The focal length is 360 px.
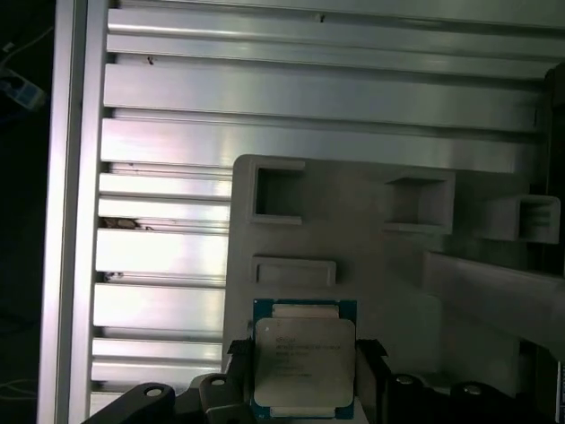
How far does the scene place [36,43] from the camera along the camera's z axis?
1.058 metres

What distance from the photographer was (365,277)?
254mm

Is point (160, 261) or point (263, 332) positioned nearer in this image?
point (263, 332)

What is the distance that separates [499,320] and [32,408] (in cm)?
135.1

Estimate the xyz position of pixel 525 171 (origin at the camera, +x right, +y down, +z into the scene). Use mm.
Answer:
(182, -30, 263)

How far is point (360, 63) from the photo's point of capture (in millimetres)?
261

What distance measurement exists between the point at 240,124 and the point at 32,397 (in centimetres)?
124.6

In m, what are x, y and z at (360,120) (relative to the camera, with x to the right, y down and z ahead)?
(0.057, -0.067, 0.260)

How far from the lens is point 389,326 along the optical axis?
25.4 centimetres

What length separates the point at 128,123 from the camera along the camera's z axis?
0.840 feet

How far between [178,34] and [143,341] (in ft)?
0.738

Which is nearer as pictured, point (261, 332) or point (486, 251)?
point (261, 332)

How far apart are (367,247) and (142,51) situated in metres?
0.216

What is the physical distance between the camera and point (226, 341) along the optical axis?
0.826 ft

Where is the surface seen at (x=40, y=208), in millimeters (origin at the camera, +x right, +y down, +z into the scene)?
(-721, -11, 1048)

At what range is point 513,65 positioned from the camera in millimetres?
264

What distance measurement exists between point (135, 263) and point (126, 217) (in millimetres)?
35

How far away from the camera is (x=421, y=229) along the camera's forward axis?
216mm

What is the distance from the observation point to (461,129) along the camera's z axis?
26.3 centimetres

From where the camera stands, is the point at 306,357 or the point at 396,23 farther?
the point at 396,23

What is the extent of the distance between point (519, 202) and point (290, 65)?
179mm
